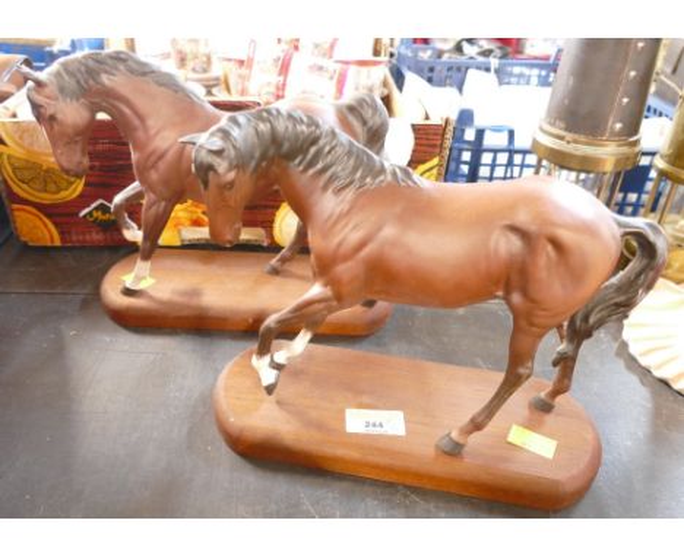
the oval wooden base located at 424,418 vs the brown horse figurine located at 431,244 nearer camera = brown horse figurine
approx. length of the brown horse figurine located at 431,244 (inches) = 9.9
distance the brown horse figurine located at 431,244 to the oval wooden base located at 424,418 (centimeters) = 13.7
